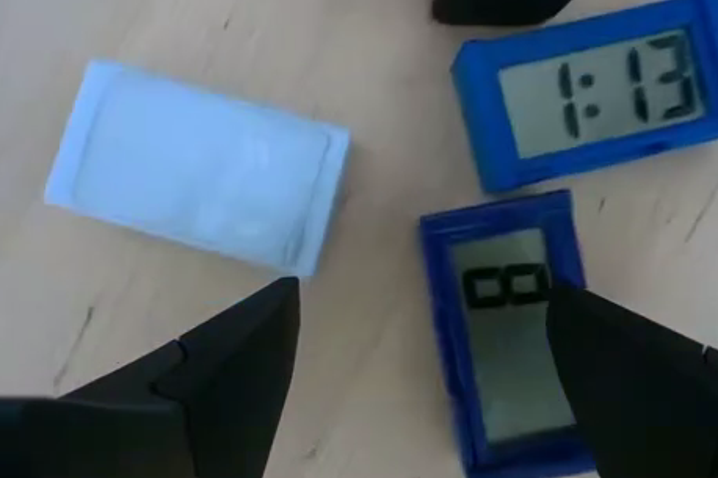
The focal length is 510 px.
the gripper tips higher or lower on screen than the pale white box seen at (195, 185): Lower.
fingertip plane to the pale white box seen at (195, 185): 0.009m.
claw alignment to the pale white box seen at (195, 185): 0.049m left and 0.023m up.
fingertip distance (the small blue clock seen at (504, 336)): 0.021m.
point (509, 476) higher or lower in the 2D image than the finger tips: Lower.
